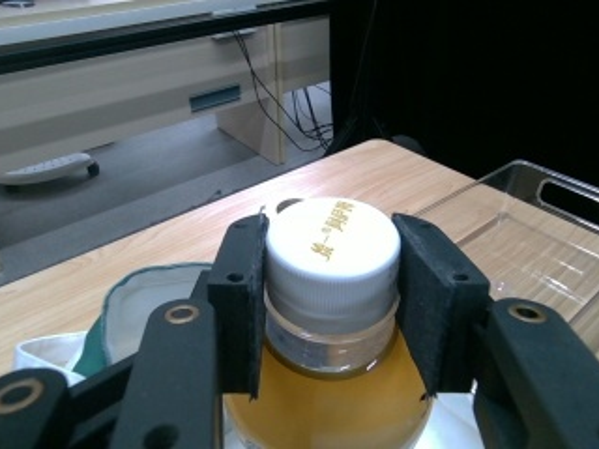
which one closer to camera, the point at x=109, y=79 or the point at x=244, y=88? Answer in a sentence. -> Of the point at x=244, y=88 and the point at x=109, y=79, the one nearer the lens is the point at x=109, y=79.
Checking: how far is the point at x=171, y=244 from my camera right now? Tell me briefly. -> The depth of the point at x=171, y=244 is 0.50 m.
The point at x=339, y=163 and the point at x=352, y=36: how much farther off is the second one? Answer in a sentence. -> The extra depth of the point at x=352, y=36 over the point at x=339, y=163 is 0.74 m.
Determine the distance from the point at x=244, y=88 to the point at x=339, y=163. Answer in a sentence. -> The direct distance between the point at x=244, y=88 and the point at x=339, y=163 works out to 1.10 m.
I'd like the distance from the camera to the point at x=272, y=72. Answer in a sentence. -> Along the camera's viewing axis, the point at x=272, y=72 is 1.65 m out.
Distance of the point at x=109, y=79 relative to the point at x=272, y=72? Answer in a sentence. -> In the real scene, the point at x=272, y=72 and the point at x=109, y=79 are separated by 0.64 m, point to point.
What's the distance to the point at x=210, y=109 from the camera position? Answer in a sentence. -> The camera's distance to the point at x=210, y=109 comes out to 1.57 m.
